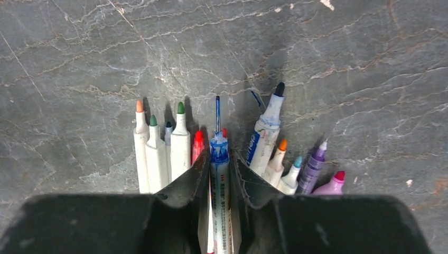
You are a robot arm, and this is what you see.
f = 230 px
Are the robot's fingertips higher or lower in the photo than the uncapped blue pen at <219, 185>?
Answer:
higher
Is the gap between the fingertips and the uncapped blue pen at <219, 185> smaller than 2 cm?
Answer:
no
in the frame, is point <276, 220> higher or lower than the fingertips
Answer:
lower
